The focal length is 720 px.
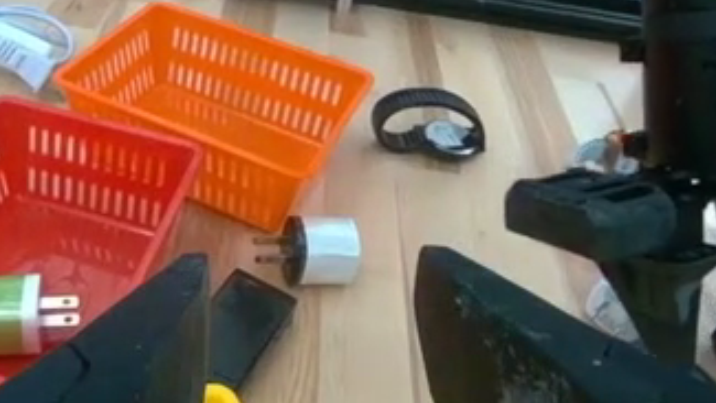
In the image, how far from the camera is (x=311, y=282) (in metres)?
0.37

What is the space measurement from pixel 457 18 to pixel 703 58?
354mm

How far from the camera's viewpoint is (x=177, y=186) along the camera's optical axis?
353 mm

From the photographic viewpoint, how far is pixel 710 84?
0.29 meters

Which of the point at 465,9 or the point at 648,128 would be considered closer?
the point at 648,128

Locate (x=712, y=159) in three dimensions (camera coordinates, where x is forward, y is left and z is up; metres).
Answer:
(0.304, -0.139, 0.017)

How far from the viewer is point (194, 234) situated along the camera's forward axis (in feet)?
1.24

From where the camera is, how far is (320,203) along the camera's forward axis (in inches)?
16.45

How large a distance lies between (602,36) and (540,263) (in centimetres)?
30.7

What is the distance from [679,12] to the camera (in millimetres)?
289

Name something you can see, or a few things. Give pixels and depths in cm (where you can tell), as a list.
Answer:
- white plug (322, 252): 35.5 cm
- ring (428, 128)

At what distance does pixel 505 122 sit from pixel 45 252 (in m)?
0.33

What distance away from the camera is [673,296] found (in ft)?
0.98

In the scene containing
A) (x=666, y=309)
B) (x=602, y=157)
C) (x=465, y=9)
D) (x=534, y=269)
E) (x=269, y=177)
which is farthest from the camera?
(x=465, y=9)

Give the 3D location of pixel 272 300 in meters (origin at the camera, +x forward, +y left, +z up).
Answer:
(0.339, 0.042, -0.047)

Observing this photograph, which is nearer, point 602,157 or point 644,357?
point 644,357

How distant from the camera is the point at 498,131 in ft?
1.68

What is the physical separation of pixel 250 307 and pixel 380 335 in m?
0.07
